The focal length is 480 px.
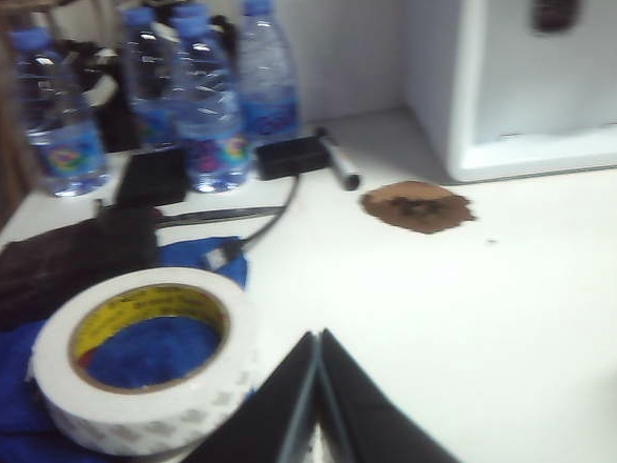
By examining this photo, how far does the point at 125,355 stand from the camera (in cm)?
26.9

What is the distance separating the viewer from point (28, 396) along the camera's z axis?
247mm

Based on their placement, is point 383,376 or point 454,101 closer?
point 383,376

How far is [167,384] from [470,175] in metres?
0.31

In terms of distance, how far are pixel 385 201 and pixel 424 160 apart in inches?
3.39

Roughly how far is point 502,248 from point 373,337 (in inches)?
5.03

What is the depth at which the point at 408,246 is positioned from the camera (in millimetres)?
371

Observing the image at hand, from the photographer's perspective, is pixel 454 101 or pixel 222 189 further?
pixel 222 189

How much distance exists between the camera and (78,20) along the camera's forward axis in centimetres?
410.1

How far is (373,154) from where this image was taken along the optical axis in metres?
0.51

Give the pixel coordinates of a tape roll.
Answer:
[143, 359]

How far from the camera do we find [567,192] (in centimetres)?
40.0

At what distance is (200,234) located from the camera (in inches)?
16.57

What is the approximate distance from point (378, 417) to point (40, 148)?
49.8cm

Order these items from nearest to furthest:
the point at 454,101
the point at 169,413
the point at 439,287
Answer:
the point at 169,413, the point at 439,287, the point at 454,101

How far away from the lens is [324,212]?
0.43 metres

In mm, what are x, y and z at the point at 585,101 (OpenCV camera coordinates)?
(250, -117, 428)

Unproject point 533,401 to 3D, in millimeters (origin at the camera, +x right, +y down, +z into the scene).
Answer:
(119, 90, 253)
